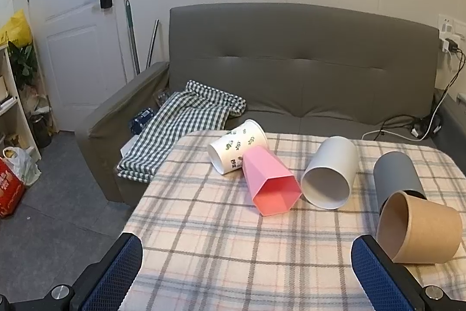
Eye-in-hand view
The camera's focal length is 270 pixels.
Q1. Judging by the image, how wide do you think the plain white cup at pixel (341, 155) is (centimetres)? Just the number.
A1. 6.4

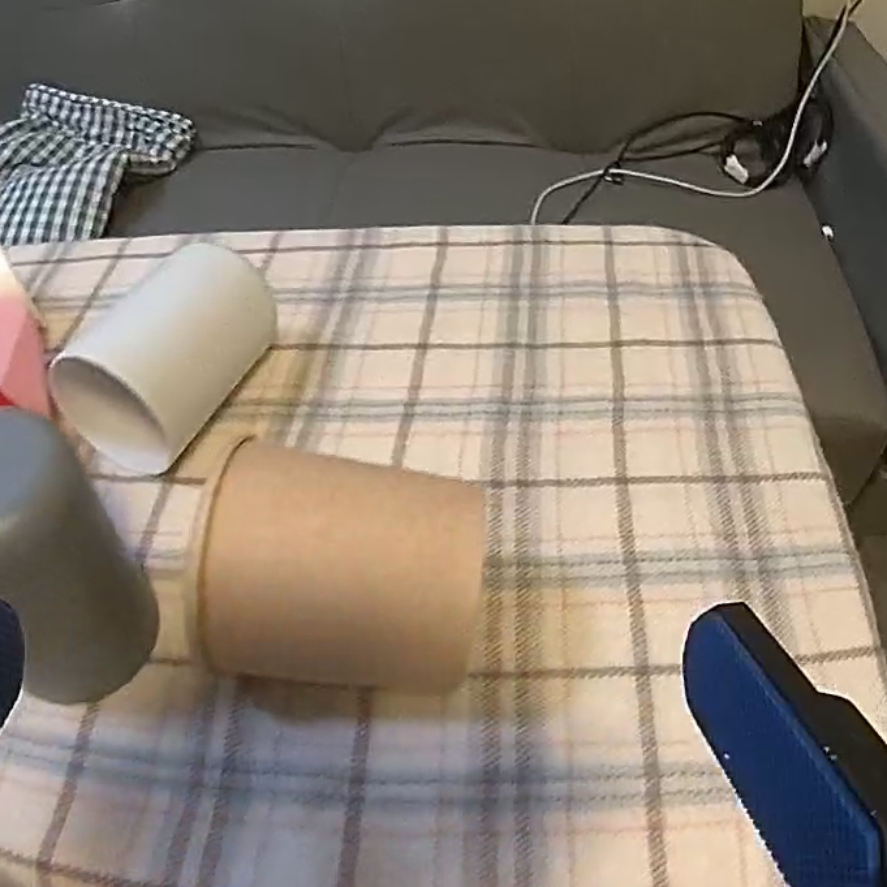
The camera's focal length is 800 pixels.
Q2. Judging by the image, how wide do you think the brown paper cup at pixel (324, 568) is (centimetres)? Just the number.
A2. 8.7

